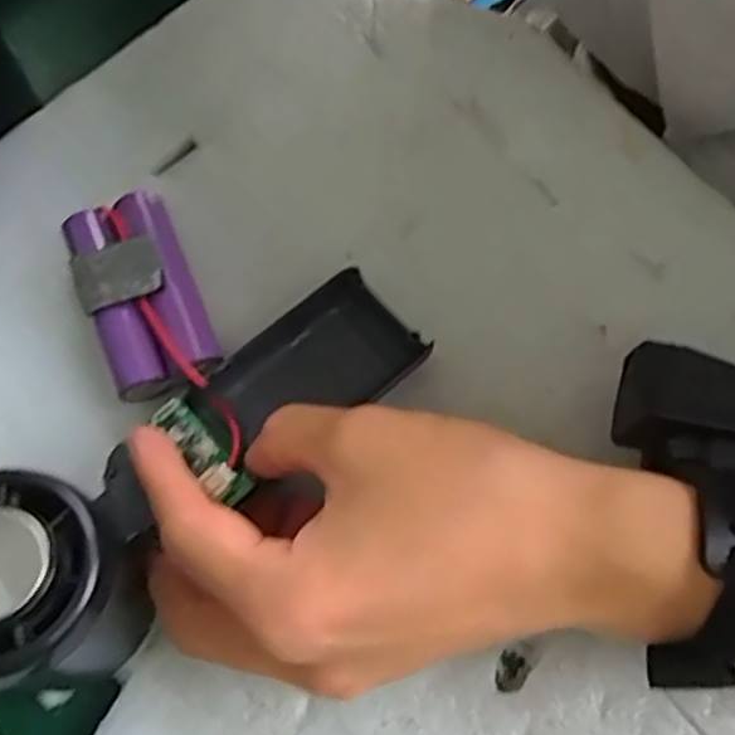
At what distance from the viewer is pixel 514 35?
300mm

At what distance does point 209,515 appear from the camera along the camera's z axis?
203 millimetres

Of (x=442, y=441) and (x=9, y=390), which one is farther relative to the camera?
(x=9, y=390)

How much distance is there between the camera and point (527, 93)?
0.289 metres

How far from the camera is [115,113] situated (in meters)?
0.317

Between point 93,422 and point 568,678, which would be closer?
point 568,678

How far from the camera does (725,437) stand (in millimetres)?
209

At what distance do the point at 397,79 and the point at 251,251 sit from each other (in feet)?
0.286

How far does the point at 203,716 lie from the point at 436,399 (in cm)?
12.6

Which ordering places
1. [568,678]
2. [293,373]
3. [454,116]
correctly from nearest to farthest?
[568,678] < [293,373] < [454,116]

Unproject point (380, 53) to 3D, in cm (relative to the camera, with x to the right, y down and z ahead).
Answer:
(0.6, -12.0, 31.4)

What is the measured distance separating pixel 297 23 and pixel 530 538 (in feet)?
0.770

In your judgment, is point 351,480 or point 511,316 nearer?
point 351,480

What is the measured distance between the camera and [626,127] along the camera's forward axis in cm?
27.9

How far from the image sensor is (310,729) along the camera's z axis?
0.778 feet

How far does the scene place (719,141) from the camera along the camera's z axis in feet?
0.942

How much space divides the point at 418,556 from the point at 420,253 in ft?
0.434

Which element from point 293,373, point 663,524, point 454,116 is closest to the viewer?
point 663,524

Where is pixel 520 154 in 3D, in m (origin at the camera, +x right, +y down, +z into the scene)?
(0.056, -0.076, 0.285)

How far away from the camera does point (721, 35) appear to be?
234 mm

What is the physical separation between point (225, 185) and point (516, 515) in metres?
0.182

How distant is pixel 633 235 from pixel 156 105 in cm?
18.6

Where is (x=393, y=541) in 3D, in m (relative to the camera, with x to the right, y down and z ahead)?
(0.006, 0.042, 0.185)
